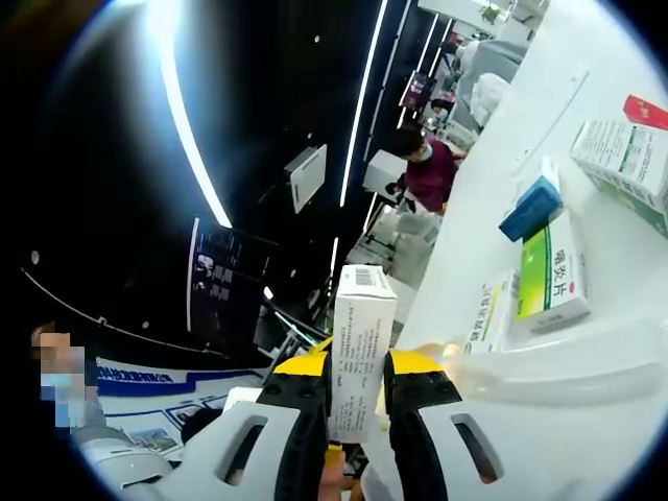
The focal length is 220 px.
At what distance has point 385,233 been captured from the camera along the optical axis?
537.0 centimetres

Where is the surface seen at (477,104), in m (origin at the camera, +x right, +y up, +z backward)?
(0.598, 0.747, -0.796)

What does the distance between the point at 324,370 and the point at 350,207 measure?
5638mm

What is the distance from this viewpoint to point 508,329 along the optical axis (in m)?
0.178

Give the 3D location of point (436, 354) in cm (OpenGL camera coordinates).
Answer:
(12.7, -16.0, -31.2)

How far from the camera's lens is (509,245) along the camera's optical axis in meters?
0.282

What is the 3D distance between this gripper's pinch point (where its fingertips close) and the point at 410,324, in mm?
514

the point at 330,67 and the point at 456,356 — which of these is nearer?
the point at 456,356

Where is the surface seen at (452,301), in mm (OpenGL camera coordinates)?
(190, -93, -408)

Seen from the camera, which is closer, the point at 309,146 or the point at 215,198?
the point at 215,198

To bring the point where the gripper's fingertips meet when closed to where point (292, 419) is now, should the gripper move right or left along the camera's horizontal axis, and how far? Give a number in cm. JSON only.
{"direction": "left", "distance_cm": 3.2}

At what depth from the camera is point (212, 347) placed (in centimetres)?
301.4

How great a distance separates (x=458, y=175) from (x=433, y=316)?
2.541 ft

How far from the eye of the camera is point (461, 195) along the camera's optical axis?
723 millimetres

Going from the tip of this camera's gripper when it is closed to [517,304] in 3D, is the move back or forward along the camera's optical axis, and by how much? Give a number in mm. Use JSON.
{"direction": "forward", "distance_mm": 58}

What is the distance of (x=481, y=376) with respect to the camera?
0.603 feet

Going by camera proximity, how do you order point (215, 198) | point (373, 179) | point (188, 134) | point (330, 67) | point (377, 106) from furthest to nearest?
point (373, 179) > point (377, 106) > point (330, 67) > point (215, 198) > point (188, 134)

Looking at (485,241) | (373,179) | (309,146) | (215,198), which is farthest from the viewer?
(373,179)

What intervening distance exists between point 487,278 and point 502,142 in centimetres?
43.9

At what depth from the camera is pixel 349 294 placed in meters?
0.104

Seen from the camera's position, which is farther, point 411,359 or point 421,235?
point 421,235

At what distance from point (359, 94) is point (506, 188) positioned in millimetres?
4368

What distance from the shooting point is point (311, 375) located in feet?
0.273

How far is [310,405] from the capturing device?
0.210ft

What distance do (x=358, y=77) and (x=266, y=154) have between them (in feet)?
7.954

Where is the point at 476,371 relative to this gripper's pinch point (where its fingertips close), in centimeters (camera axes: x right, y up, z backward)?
(11.4, -6.8, -5.8)

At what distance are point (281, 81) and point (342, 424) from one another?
9.842 ft
